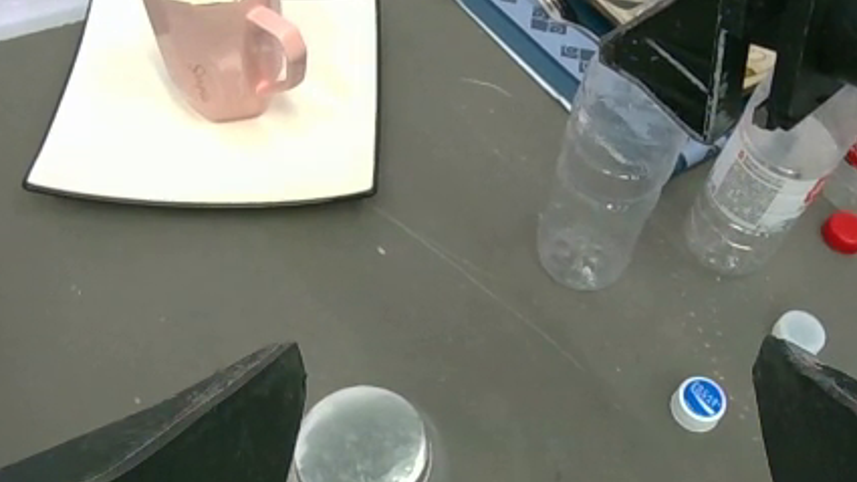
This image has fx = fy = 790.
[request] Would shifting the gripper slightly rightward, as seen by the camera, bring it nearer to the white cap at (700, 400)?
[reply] yes
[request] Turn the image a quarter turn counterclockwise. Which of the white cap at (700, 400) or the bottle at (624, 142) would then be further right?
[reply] the white cap
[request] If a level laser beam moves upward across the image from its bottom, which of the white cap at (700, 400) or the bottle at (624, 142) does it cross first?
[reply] the white cap
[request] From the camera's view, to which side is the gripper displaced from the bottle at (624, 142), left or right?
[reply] left
